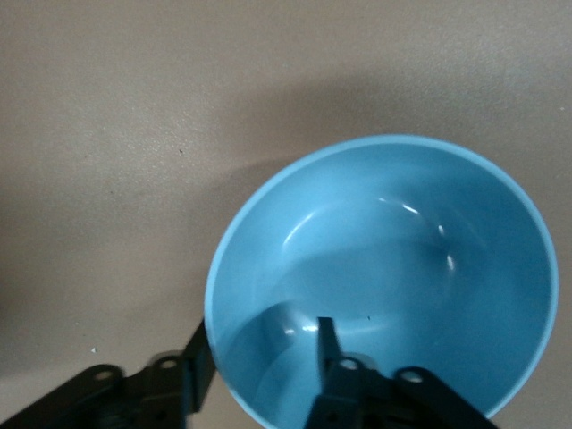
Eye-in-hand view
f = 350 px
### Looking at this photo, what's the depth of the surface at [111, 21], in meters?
0.152 meters

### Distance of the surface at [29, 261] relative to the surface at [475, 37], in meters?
0.245 meters

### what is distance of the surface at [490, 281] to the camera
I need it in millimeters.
156 millimeters

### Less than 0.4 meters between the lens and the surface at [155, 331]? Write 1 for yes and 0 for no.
1

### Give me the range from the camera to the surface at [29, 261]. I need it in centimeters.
17.7 centimeters

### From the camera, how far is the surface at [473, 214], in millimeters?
150 millimeters

